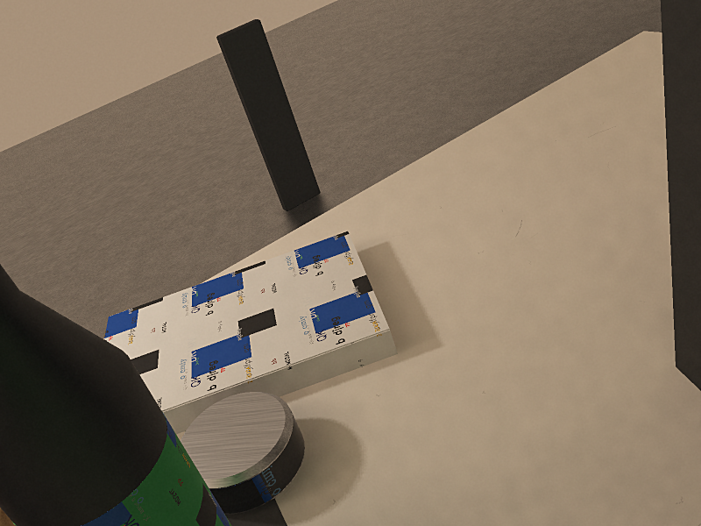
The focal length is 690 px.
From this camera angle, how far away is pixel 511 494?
16.18 inches

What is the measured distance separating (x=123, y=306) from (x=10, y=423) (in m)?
2.09

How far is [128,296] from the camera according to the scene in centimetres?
229.6

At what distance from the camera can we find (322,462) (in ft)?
1.56

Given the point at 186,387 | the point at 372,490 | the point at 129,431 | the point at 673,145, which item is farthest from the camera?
the point at 186,387

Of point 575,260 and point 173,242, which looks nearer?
point 575,260

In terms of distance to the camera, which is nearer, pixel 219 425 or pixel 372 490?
pixel 372 490

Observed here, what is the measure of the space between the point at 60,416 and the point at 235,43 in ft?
6.78

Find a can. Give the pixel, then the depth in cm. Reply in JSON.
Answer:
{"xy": [245, 449], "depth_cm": 45.5}

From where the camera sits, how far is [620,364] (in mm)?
471

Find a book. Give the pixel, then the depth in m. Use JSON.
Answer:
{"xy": [256, 330], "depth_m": 0.580}

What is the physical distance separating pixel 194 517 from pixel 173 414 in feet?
0.72

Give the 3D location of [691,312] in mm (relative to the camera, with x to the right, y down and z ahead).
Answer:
(203, 29, 409)

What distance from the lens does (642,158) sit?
0.68 metres

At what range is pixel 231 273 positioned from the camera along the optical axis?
0.67m

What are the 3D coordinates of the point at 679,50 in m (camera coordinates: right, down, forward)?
(0.158, -0.102, 0.329)

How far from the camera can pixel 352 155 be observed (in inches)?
107.37

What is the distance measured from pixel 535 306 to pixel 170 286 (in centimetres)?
188.2

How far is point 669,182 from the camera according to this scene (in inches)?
14.99
